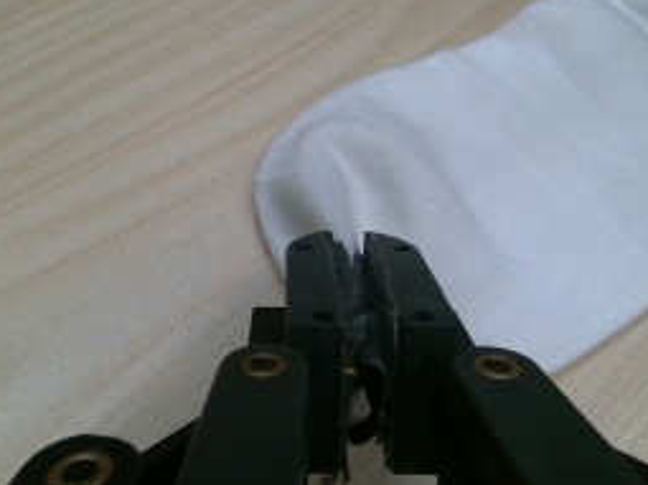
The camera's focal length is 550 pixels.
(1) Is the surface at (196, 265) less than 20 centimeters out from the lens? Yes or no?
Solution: Yes
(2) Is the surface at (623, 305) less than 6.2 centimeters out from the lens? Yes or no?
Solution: No
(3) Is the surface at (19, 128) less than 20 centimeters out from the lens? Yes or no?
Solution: Yes
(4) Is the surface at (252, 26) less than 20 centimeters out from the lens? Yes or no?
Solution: Yes
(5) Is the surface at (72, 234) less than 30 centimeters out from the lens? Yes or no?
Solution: Yes
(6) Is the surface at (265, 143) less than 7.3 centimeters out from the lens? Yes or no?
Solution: No
